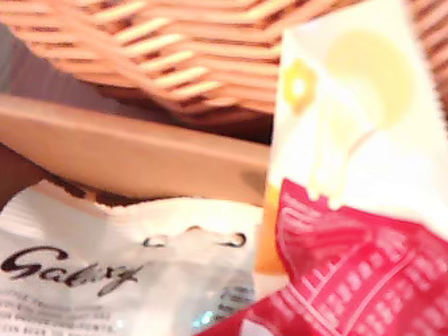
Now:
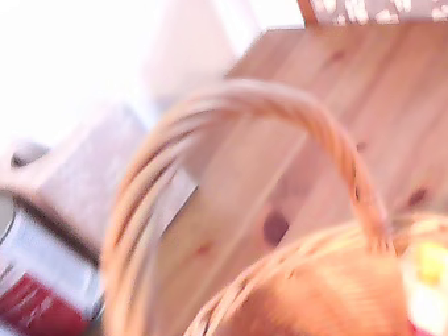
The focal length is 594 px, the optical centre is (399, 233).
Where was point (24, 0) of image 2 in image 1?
out of view
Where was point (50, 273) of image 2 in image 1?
out of view
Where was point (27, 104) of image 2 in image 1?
out of view
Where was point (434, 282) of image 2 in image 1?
out of view
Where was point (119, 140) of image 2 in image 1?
out of view
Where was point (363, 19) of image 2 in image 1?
out of view
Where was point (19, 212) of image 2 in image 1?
out of view
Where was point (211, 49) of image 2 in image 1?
out of view
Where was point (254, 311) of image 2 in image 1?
out of view
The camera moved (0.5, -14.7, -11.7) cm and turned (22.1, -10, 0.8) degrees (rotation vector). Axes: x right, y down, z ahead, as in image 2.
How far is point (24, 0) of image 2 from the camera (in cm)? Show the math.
Match in image 1: out of view, so can't triangulate
Estimated depth: about 52.3 cm
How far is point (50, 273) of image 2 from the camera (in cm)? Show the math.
Match in image 1: out of view, so can't triangulate
Estimated depth: about 48.7 cm
